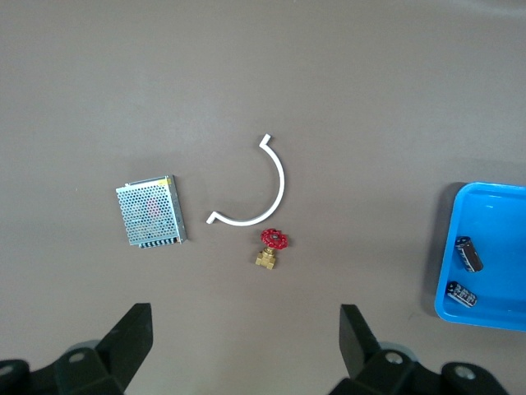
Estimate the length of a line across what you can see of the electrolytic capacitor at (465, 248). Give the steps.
True span ≈ 6.7 cm
Edge pixels: (460, 236), (476, 271)
Span in the image = √((476 − 460)² + (271 − 236)²) = 38 px
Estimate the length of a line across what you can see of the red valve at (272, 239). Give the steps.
True span ≈ 5.0 cm
Edge pixels: (260, 239), (287, 239)
Span in the image = 287 − 260 = 27 px
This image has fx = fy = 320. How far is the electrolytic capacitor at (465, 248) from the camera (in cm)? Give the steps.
Depth = focal length × true span ÷ span in the image = 320 × 6.7 ÷ 38 = 56.4 cm
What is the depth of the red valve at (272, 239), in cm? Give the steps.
Depth = focal length × true span ÷ span in the image = 320 × 5.0 ÷ 27 = 59.3 cm
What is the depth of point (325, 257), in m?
0.62
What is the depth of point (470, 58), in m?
0.55
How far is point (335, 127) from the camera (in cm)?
58.2
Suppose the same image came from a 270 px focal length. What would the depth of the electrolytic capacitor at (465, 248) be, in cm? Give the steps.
Depth = focal length × true span ÷ span in the image = 270 × 6.7 ÷ 38 = 47.6 cm
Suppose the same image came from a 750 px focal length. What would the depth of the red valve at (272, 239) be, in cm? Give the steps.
Depth = focal length × true span ÷ span in the image = 750 × 5.0 ÷ 27 = 138.9 cm
